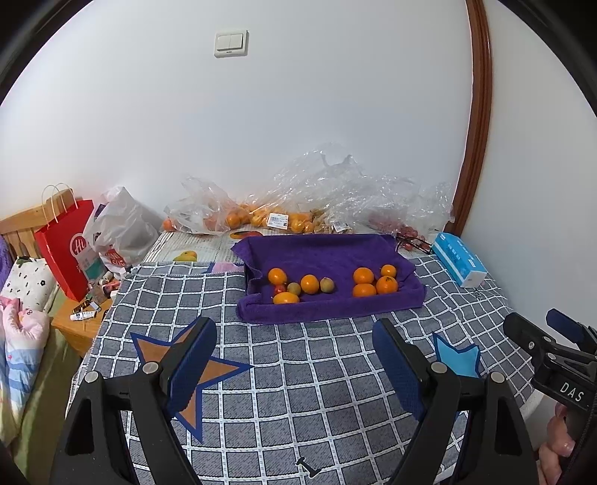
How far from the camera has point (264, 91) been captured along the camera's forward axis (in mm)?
477

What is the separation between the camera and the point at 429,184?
654 mm

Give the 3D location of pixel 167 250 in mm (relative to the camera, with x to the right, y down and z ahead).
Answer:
(-302, -23, 486)

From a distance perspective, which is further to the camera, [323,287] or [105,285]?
[105,285]

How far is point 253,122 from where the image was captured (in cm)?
52.4

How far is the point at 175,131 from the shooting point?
0.506m

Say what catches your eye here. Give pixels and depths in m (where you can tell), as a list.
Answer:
- blue tissue pack (460, 261): 0.444 m
- purple towel-lined tray (328, 254): 0.518 m
- red paper bag (67, 246)

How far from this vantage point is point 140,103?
43.1 cm

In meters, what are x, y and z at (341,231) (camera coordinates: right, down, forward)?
(0.119, -0.072, 0.576)

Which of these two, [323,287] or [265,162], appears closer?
[323,287]

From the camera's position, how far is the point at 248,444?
19.6 centimetres

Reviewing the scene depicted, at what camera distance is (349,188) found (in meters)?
0.565

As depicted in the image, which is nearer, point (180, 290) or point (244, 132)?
point (180, 290)

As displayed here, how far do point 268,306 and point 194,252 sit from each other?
0.831ft

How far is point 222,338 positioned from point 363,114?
2.090 feet

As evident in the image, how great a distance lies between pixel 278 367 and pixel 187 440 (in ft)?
0.525

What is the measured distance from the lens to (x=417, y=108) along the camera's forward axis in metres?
0.507

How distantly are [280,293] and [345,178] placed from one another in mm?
381
